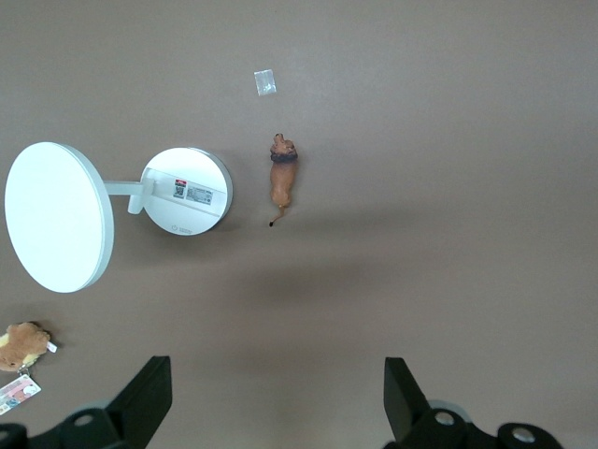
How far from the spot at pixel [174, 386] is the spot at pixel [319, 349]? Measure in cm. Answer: Approximately 24.5 cm.
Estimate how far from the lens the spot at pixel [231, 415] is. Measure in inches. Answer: About 23.6 in from the camera.
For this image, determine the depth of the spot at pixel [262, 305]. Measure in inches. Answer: 21.8 in.
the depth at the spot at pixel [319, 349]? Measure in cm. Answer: The spot at pixel [319, 349] sits about 57.0 cm away.
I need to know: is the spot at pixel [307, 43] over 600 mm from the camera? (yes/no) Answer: No.
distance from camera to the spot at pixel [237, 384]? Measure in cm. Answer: The spot at pixel [237, 384] sits about 58.5 cm away.
